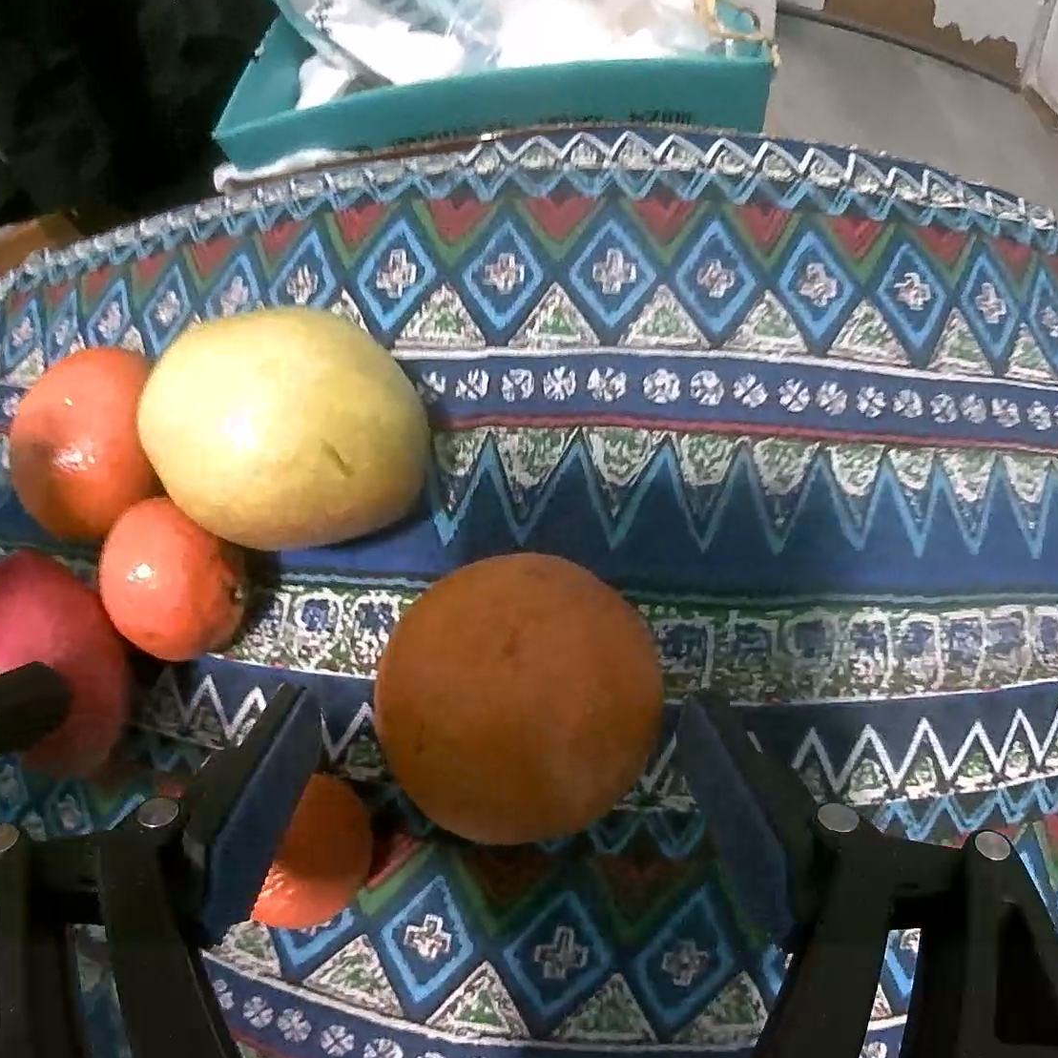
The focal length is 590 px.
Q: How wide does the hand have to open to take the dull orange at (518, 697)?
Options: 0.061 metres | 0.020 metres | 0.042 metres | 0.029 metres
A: 0.061 metres
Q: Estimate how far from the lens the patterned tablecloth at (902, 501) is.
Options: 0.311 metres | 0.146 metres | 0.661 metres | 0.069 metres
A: 0.146 metres
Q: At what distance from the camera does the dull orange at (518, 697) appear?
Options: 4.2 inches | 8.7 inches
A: 4.2 inches
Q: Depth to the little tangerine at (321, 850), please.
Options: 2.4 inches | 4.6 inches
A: 4.6 inches
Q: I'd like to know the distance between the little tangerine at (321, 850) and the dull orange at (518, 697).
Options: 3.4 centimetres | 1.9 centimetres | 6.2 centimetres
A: 6.2 centimetres
